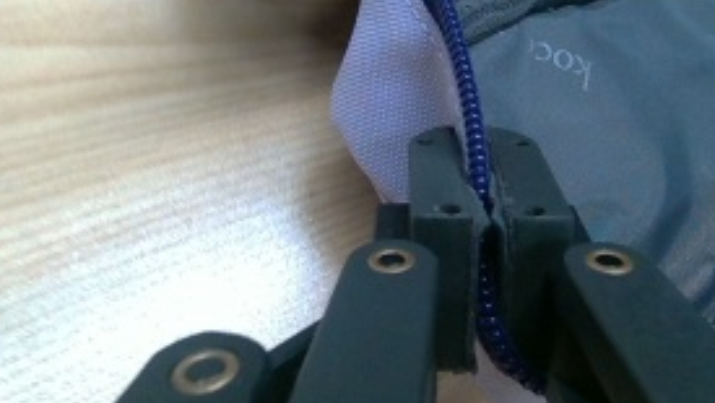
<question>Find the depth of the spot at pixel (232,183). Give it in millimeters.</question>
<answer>~140 mm.</answer>
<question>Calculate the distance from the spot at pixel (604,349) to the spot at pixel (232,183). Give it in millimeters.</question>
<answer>~99 mm.</answer>
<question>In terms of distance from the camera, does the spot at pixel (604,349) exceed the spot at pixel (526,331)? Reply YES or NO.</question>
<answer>NO.</answer>
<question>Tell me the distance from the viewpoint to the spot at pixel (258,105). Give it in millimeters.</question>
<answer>~151 mm.</answer>
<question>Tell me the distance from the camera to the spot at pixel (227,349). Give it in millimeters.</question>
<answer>~66 mm.</answer>
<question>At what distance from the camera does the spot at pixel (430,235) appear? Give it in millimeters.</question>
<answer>~80 mm.</answer>
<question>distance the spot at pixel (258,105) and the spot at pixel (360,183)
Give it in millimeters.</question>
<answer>~34 mm.</answer>
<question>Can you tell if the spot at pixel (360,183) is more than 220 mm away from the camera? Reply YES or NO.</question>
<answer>NO.</answer>
